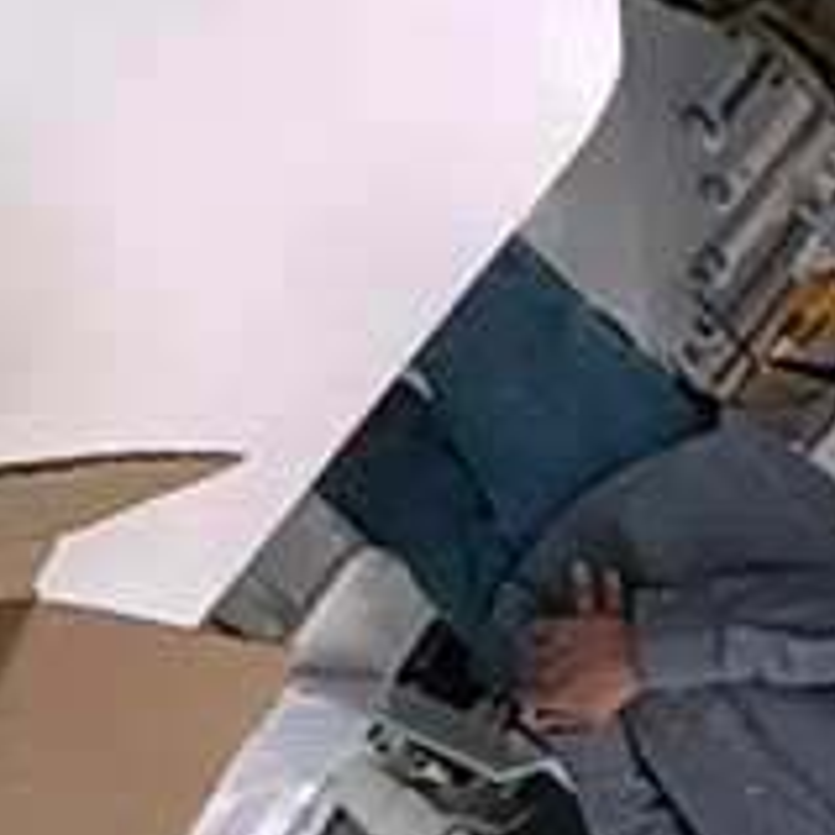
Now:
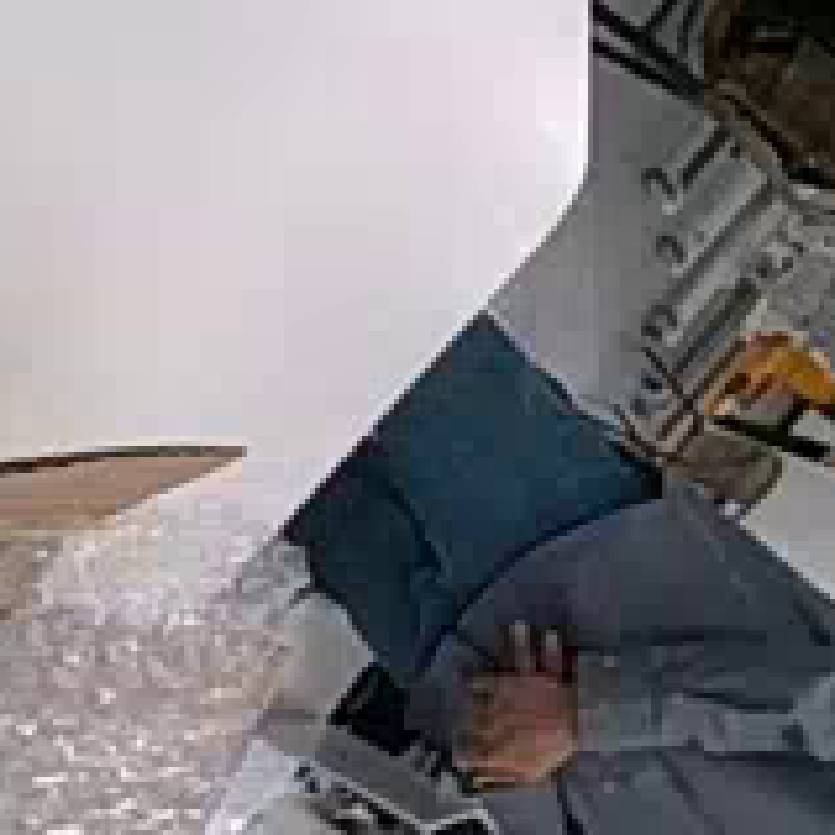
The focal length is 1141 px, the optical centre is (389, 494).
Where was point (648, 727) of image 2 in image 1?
[712, 662]
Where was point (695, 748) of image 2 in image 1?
[762, 681]
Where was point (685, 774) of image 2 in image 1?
[753, 709]
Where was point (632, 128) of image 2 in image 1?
[667, 63]
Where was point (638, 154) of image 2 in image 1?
[675, 91]
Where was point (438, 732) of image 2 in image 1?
[505, 683]
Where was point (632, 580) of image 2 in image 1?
[692, 515]
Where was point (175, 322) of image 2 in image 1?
[188, 251]
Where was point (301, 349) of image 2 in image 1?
[326, 278]
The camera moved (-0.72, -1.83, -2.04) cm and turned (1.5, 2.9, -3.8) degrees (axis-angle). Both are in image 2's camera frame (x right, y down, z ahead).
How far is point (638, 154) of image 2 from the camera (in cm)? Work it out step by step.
In image 1: (675, 91)
Lens distortion: small
With the camera's turn undone = (675, 91) rotated by (-1.5, -2.9, 3.8) degrees = (637, 146)
Parallax in y = 146 - 154 = -8 px, too small to triangulate
Estimated depth ≈ 332.9 cm
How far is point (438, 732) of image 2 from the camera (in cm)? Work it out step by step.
In image 1: (505, 683)
Lens distortion: small
With the camera's turn undone = (505, 683) rotated by (-1.5, -2.9, 3.8) degrees = (434, 718)
Parallax in y = 718 - 732 = -14 px
Pixels from centre = 718 - 494 = 224 px
Depth = (focal length · move down - pixels from centre · move ahead) / parallax = (1141 · (-1.83) - 224 · (-2.04)) / (-14) = (-2088.03 - (-456.96)) / (-14) = -1631.07 / (-14) = 116.5 cm
